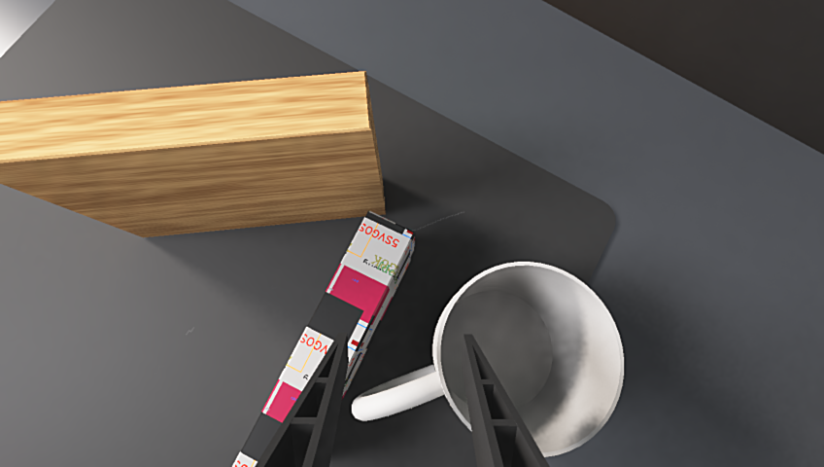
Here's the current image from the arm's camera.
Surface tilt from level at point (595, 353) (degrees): 88
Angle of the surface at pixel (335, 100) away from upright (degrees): 90
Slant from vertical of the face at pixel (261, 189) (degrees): 0
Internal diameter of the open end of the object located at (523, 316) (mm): 72
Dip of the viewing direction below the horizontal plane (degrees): 76
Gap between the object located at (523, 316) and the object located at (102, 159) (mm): 64
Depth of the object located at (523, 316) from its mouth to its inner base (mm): 71
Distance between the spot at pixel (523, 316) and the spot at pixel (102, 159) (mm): 212
